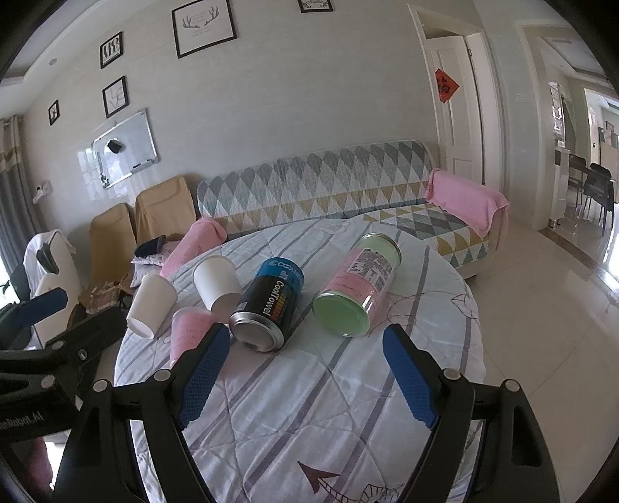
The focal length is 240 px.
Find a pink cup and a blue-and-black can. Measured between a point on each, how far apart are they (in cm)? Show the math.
Pink cup: pixel (192, 324), depth ≈ 23.4 cm
Blue-and-black can: pixel (261, 320), depth ≈ 23.5 cm
Gap across the image ≈ 7.9 cm
Depth gap = 23.5 - 23.4 = 0.1 cm
Total distance = sqrt(gap across the image^2 + depth gap^2) = sqrt(7.9^2 + 0.1^2) = 7.9 cm
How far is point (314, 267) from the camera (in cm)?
39.0
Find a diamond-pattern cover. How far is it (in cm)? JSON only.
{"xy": [349, 182], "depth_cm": 141.1}
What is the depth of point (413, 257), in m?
0.355
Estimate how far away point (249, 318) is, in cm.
23.7
